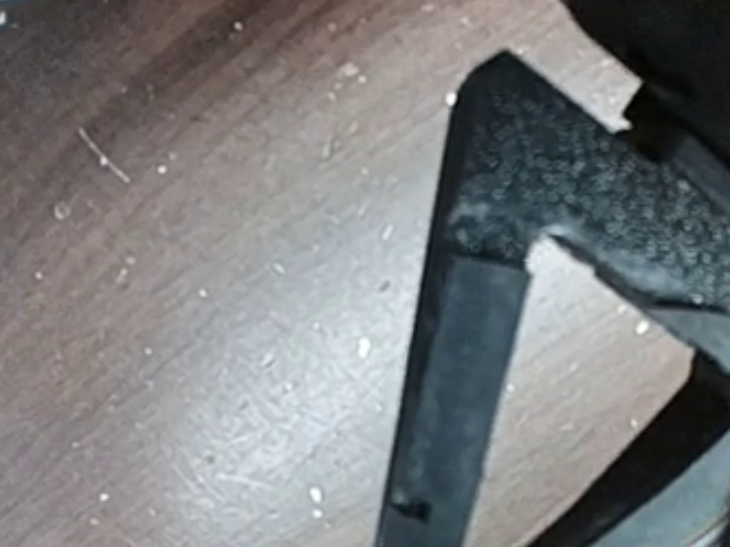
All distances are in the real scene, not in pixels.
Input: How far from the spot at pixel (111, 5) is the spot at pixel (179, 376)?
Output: About 10.0 cm
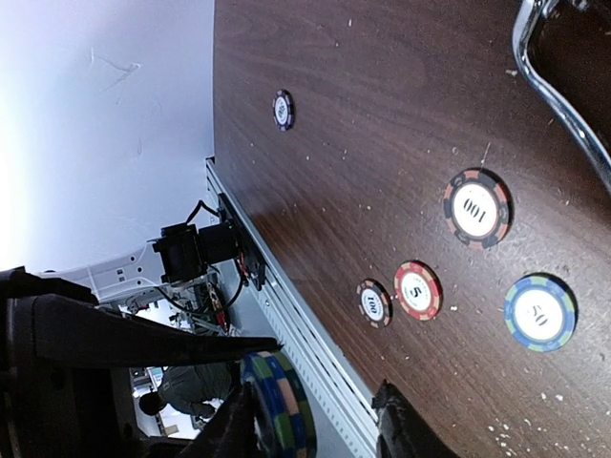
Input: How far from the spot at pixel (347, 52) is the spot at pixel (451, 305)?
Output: About 17.9 cm
